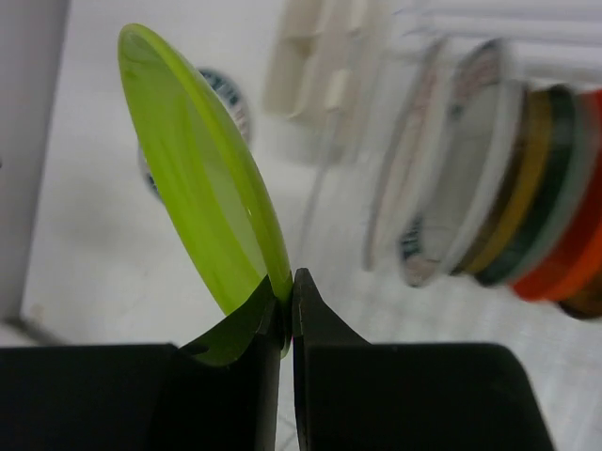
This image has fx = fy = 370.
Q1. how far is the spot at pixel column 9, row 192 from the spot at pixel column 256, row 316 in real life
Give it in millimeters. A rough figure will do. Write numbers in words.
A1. Seven hundred seventy-three millimetres

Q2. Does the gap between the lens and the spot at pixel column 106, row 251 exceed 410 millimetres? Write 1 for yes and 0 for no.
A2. 1

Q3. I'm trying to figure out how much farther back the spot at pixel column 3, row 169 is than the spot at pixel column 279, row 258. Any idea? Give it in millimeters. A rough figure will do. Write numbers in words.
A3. Five hundred twenty-eight millimetres

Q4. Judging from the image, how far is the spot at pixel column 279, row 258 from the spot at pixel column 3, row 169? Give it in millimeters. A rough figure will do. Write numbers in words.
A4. Seven hundred forty-nine millimetres

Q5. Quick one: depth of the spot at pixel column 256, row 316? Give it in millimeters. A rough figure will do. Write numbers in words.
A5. Ninety-five millimetres

